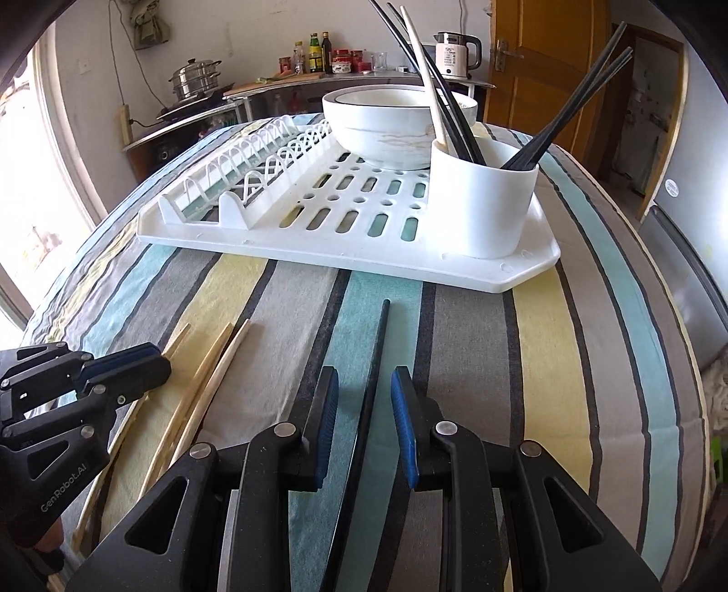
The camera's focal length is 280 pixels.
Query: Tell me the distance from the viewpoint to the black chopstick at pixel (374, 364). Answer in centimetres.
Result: That's 13.4 cm.
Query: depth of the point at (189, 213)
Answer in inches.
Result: That's 8.5 in.
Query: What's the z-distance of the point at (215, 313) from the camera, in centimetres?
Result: The camera is 15.8 cm from the point at (215, 313).
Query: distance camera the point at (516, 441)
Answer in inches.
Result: About 4.1 in from the camera.
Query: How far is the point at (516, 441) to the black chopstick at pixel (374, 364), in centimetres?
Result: Around 8.0 cm.
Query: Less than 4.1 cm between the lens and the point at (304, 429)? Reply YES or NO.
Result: NO.
